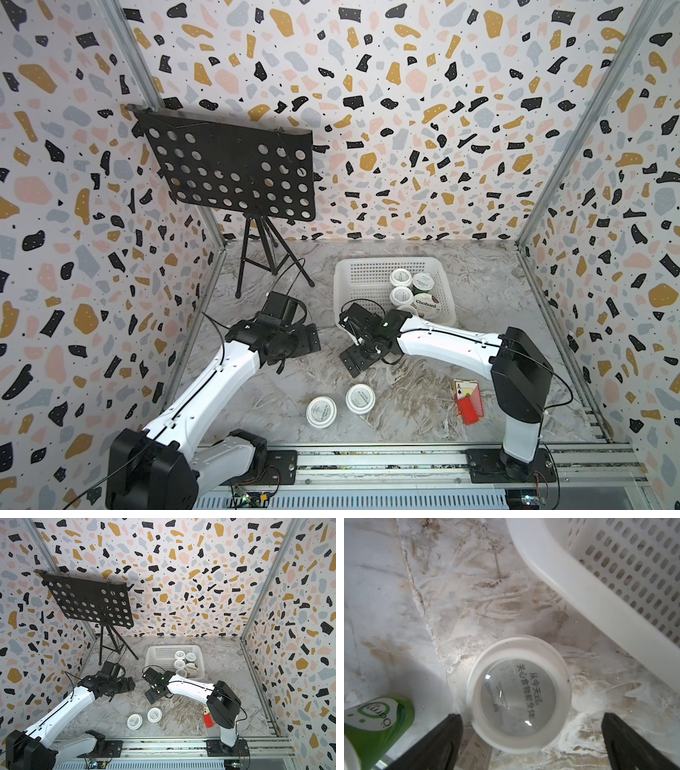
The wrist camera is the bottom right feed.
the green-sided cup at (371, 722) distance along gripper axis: 2.4 cm
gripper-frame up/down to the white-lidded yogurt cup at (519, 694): 0.7 cm up
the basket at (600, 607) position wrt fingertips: 2.6 cm to the right, then 7.1 cm up, then 0.5 cm back
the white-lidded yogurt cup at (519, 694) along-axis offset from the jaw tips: 1.4 cm
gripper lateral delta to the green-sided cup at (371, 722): 14.7 cm to the left
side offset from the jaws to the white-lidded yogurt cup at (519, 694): 1.1 cm to the left
